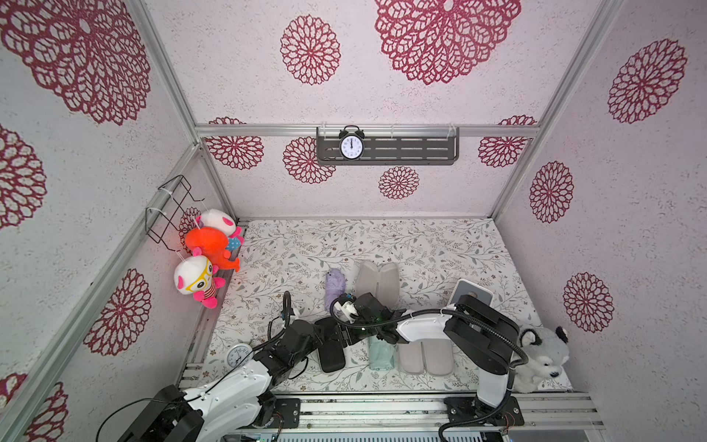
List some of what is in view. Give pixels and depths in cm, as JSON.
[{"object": "white pink plush doll", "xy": [215, 218], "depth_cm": 95.5}, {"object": "black alarm clock", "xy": [351, 138], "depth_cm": 90.9}, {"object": "white plush with yellow glasses", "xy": [194, 275], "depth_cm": 81.0}, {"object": "orange plush whale", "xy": [205, 239], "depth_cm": 91.4}, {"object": "aluminium base rail", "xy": [489, 407], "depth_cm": 64.5}]
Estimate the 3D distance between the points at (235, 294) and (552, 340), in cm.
98.1
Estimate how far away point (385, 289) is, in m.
1.007
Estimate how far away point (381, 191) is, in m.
1.183
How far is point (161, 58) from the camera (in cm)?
76.6
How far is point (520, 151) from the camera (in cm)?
103.4
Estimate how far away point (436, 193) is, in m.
1.200
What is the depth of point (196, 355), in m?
0.878
